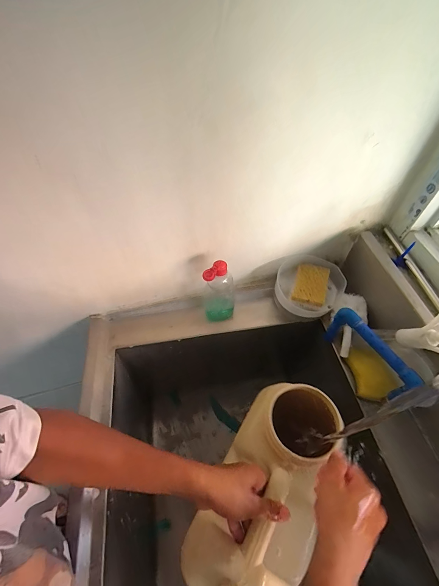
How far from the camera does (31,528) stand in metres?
0.309

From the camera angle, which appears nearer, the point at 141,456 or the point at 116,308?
the point at 141,456

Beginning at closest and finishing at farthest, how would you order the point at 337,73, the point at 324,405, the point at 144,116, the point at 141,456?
1. the point at 144,116
2. the point at 141,456
3. the point at 337,73
4. the point at 324,405

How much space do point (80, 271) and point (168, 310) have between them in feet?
0.670

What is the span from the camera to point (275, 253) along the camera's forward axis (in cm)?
60.2

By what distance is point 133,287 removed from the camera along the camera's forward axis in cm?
56.3

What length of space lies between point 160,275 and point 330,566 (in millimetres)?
479

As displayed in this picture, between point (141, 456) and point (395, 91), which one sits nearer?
point (141, 456)

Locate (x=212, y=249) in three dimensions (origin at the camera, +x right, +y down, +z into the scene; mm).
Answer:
(-14, -88, 547)

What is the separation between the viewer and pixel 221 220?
0.515 m

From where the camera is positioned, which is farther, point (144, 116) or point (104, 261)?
point (104, 261)

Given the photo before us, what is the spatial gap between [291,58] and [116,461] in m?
0.533

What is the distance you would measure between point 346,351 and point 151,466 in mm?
414

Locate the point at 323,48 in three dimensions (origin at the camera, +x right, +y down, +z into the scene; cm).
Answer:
(13.1, -30.7, 33.7)

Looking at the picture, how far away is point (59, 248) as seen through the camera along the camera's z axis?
43.1cm

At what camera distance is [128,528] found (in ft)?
1.653

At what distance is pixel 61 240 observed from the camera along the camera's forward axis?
1.365 ft

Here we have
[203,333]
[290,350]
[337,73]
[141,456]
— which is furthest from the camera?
[290,350]

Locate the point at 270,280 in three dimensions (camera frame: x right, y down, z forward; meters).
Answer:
(0.126, -0.031, 0.658)

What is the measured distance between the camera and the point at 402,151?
46.1 centimetres

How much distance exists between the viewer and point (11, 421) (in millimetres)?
279

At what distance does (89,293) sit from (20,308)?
12.9 centimetres

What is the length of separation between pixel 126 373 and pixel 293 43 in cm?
65.6
